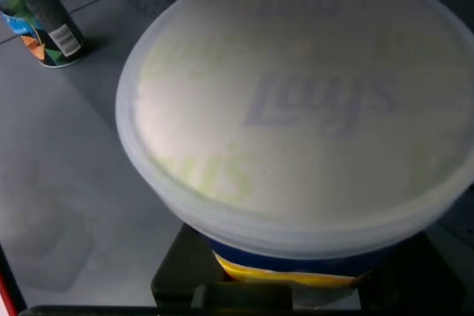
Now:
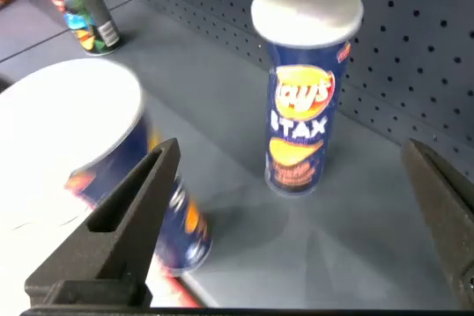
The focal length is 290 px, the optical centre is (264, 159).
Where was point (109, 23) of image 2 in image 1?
[66, 27]
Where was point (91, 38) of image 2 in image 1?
[40, 46]
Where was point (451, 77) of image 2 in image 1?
out of view
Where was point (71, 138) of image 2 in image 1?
out of view
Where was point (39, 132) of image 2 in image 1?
out of view
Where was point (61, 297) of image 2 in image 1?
on the gripper
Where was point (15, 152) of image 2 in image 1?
out of view
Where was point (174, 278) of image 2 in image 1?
out of view
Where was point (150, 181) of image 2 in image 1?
on the gripper
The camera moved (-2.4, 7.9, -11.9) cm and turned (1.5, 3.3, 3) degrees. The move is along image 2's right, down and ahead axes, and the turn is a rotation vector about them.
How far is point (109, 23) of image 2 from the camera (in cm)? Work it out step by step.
In image 1: (66, 27)
Lens distortion: small
With the camera's turn undone = (66, 27) rotated by (-1.5, -3.3, -3) degrees = (36, 42)
Shift in x = 36 − 109 = -73 px
Pixels from centre = 36 − 264 = -228 px
Depth = (focal length × move right − pixels from centre × move ahead) ÷ shift = (290 × (-2.4) − (-228) × (-11.9)) ÷ (-73) = (-696 − 2713.2) ÷ (-73) = -3409.2 ÷ (-73) = 46.7 cm
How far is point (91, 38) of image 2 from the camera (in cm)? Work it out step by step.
In image 1: (40, 46)
Lens distortion: small
With the camera's turn undone = (40, 46) rotated by (-1.5, -3.3, -3) degrees = (9, 62)
Shift in x = 9 − 91 = -82 px
Pixels from centre = 9 − 264 = -255 px
Depth = (focal length × move right − pixels from centre × move ahead) ÷ shift = (290 × (-2.4) − (-255) × (-11.9)) ÷ (-82) = (-696 − 3034.5) ÷ (-82) = -3730.5 ÷ (-82) = 45.5 cm
